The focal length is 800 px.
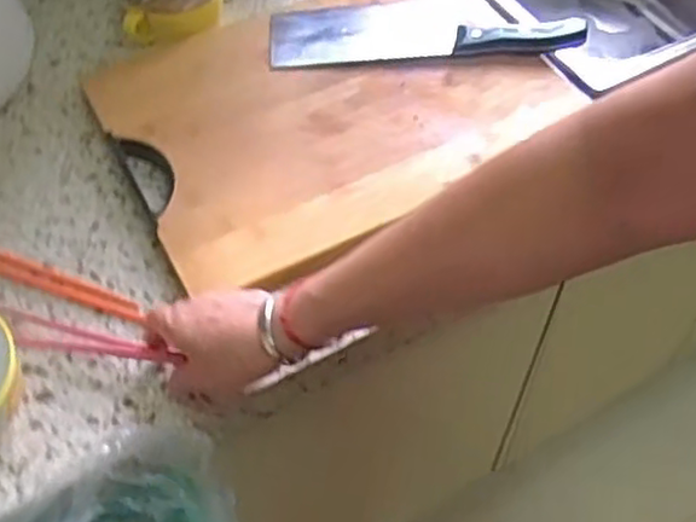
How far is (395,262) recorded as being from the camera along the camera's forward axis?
428 mm

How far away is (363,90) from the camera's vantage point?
2.409ft

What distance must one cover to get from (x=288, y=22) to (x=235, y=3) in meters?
0.080

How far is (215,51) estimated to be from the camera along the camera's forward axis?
0.764 m

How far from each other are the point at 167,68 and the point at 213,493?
1.294ft

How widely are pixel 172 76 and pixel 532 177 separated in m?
0.456

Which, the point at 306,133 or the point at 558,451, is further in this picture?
the point at 558,451

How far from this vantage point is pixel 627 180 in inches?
14.03

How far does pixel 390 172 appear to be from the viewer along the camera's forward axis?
0.671 m

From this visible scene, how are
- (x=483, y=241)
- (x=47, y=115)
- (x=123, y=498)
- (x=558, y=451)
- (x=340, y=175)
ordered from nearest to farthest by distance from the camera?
1. (x=483, y=241)
2. (x=123, y=498)
3. (x=340, y=175)
4. (x=47, y=115)
5. (x=558, y=451)

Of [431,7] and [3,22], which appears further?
[431,7]

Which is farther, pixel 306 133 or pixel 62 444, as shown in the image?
pixel 306 133

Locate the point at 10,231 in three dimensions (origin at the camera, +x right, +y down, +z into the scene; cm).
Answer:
(-28.2, -2.5, 67.7)

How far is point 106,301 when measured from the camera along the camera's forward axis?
2.071 ft

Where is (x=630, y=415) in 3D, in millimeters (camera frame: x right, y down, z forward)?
(463, 253, 1308)

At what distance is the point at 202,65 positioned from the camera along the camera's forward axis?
75.3 cm

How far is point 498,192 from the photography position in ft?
1.299

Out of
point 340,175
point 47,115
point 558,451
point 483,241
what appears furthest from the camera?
point 558,451

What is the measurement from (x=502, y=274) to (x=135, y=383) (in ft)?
1.016

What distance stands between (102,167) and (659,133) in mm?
517

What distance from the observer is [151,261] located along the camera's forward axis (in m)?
0.656

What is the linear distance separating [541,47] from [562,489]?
0.803m

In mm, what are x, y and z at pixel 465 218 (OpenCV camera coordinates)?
(60, -22, 406)
